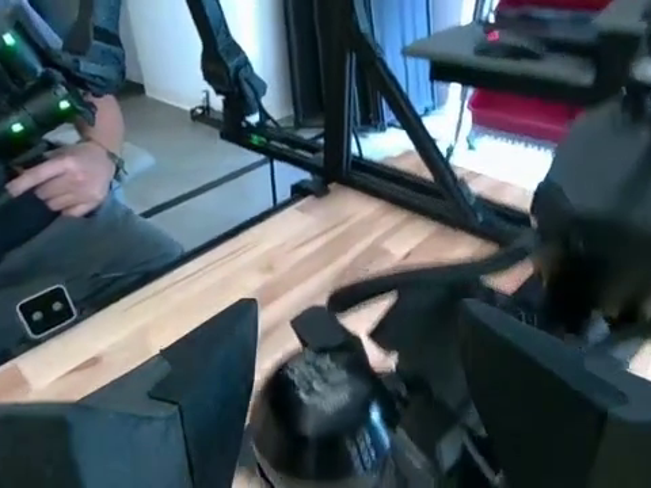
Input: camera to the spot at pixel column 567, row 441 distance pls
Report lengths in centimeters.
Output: Close to 6.5 cm.
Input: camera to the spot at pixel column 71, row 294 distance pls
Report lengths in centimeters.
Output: I'd say 43.7 cm.
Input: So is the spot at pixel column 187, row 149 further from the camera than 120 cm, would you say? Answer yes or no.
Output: yes
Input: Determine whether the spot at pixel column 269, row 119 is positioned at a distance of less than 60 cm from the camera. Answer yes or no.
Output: no
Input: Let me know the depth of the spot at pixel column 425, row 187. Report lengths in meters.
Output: Maybe 0.633 m.
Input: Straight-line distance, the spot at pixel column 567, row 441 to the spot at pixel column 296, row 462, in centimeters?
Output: Around 7.9 cm, point to point.
